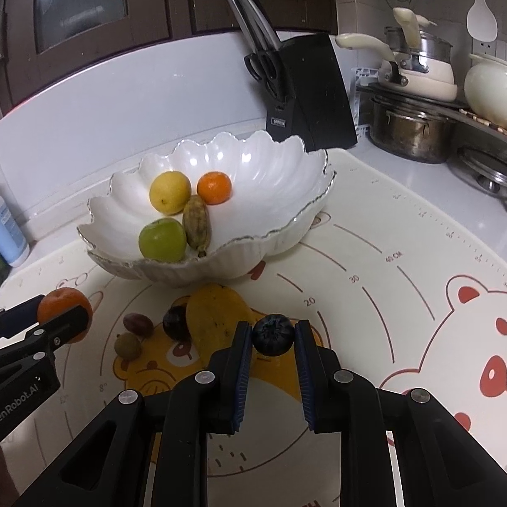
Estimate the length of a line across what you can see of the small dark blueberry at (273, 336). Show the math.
True size ~ 2.1 cm
Edges: (273, 314), (273, 357)
Apparent size = 357 - 314 = 43 px
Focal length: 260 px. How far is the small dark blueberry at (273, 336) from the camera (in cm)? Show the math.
Distance = focal length * true size / apparent size = 260 * 2.1 / 43 = 12.7 cm
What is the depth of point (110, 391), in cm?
15.8
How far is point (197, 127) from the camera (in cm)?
41.0
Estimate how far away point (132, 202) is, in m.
0.31
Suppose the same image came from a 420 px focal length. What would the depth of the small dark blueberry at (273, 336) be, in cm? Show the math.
Distance = focal length * true size / apparent size = 420 * 2.1 / 43 = 20.5 cm
